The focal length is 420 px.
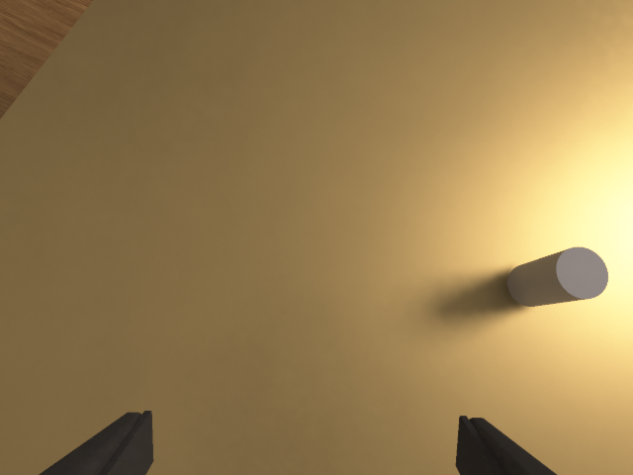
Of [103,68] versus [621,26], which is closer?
[103,68]

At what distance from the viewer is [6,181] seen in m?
0.307

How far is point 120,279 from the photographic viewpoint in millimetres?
293

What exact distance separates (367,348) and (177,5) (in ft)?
1.021

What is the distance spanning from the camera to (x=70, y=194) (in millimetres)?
306

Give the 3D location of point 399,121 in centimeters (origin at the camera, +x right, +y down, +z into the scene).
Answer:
(6.4, -9.1, 32.9)

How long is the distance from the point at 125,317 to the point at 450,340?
0.734ft

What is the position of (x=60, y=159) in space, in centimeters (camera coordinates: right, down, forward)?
(-18.9, -5.8, 31.2)

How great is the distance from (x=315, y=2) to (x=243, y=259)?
224 millimetres

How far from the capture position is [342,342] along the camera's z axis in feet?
0.945

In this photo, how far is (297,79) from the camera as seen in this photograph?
0.334 metres

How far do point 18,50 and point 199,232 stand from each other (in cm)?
114.3

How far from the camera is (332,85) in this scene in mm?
334

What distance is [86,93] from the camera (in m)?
0.325

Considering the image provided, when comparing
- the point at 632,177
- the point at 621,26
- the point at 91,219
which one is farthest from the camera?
the point at 621,26

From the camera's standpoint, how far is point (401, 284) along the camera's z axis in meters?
0.299

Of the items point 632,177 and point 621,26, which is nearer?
point 632,177
